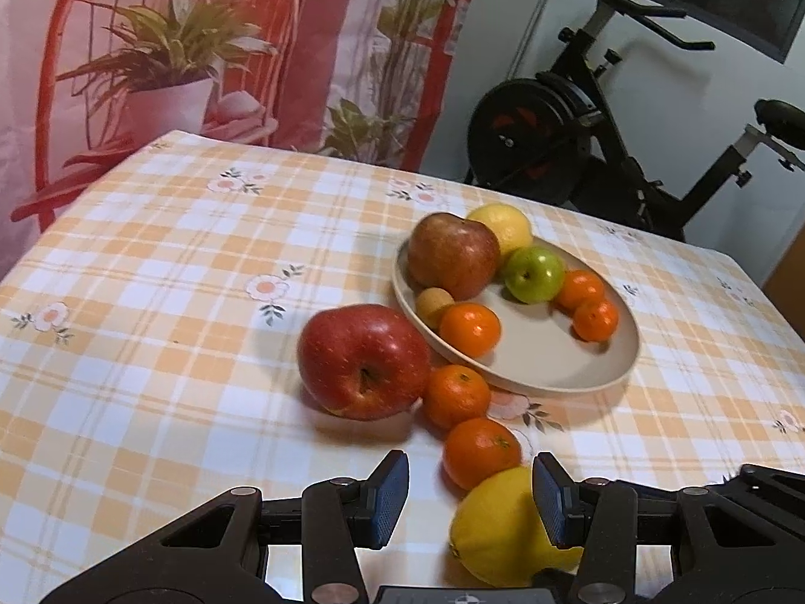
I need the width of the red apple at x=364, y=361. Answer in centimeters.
about 6.6 centimeters
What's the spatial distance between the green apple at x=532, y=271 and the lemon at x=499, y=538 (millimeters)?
about 221 millimeters
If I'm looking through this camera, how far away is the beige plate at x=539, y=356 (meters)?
about 0.319 meters
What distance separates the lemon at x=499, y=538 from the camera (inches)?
about 6.3 inches
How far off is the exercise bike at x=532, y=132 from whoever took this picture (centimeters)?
about 132.3 centimeters
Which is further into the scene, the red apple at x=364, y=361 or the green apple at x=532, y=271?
the green apple
